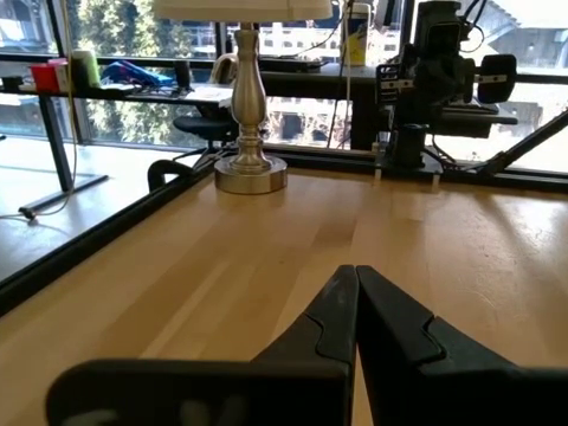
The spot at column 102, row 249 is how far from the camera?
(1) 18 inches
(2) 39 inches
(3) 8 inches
(1)
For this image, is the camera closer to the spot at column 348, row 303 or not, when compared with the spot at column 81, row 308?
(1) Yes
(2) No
(1)
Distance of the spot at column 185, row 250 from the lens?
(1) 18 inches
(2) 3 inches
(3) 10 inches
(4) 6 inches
(1)
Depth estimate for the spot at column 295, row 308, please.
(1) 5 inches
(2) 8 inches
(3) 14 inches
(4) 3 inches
(3)
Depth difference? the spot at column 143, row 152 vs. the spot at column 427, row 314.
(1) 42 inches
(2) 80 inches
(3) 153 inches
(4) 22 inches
(3)
